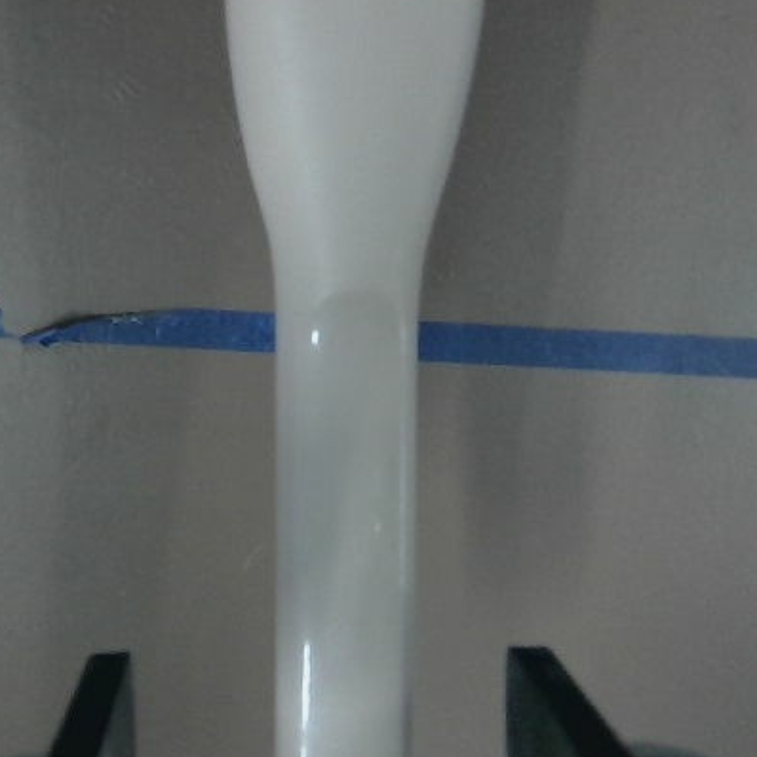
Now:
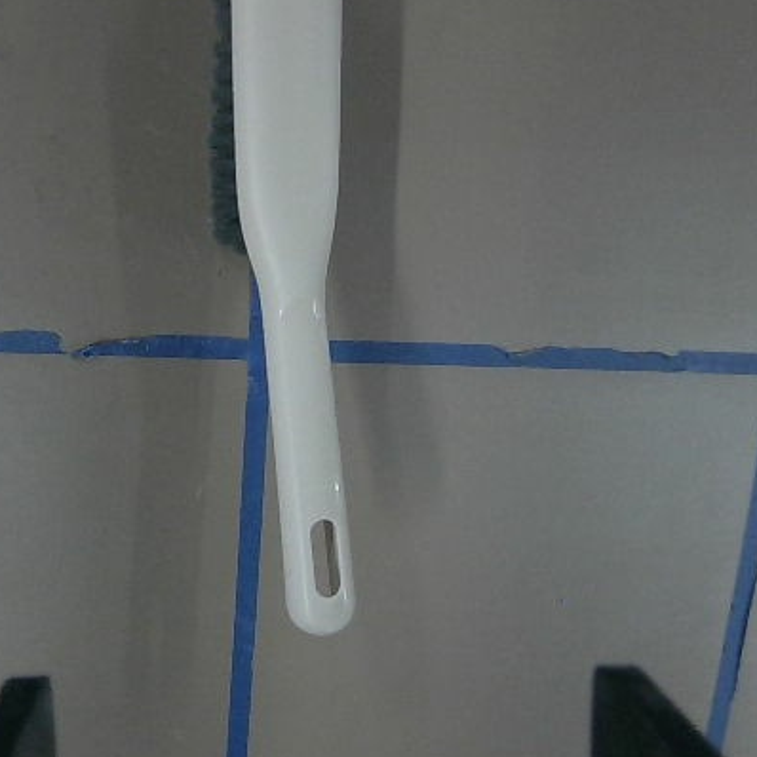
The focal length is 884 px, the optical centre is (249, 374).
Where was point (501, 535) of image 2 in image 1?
[747, 649]
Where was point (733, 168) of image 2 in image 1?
out of view
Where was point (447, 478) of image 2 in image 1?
[674, 562]
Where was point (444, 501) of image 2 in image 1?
[660, 596]
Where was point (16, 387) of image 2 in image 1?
out of view
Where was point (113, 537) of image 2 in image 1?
[102, 625]
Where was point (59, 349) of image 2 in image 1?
out of view
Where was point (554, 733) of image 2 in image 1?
out of view
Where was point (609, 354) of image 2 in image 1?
out of view
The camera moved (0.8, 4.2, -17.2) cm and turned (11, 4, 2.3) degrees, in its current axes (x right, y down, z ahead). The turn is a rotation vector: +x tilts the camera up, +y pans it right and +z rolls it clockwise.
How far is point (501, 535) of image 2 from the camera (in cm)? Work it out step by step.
Match in image 1: (747, 649)
Lens distortion: small
Without the rotation = (747, 649) rotated by (-11, -4, -2.3) degrees = (718, 814)
Parallax in y = 814 − 535 = 279 px
Pixels from centre = 814 − 374 = 440 px
Depth = (focal length × move down − pixels from centre × move ahead) / parallax = (884 × 4.2 − 440 × (-17.2)) / 279 = (3712.8 − (-7568)) / 279 = 11280.8 / 279 = 40.4 cm
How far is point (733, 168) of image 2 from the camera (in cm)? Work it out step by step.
Match in image 1: out of view, so can't triangulate
Estimated depth ≈ 37.0 cm
